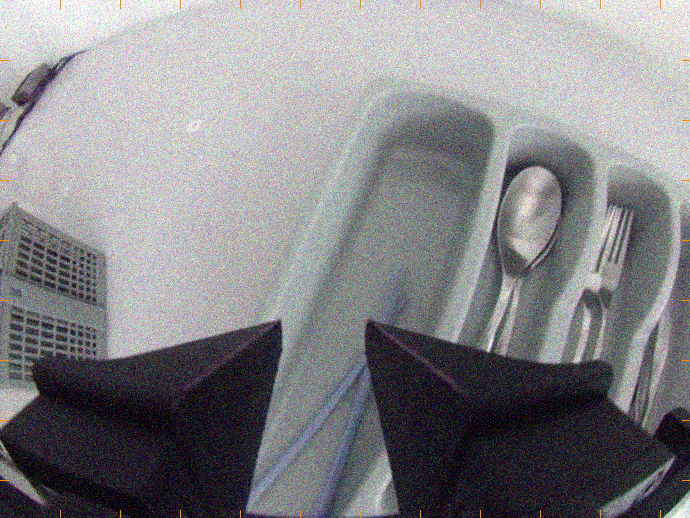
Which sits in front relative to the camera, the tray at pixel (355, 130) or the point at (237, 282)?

tray at pixel (355, 130)

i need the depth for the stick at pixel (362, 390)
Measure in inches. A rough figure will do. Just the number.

7

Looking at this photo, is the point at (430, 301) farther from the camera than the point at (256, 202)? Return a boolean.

False

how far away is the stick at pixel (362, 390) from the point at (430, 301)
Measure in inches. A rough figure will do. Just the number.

3

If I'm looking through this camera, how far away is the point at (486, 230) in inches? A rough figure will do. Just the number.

6

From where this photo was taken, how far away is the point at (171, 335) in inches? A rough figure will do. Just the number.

9

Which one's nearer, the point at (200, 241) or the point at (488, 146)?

point at (488, 146)

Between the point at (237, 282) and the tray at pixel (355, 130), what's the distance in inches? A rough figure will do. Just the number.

5

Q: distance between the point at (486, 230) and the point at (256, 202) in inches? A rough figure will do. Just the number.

7

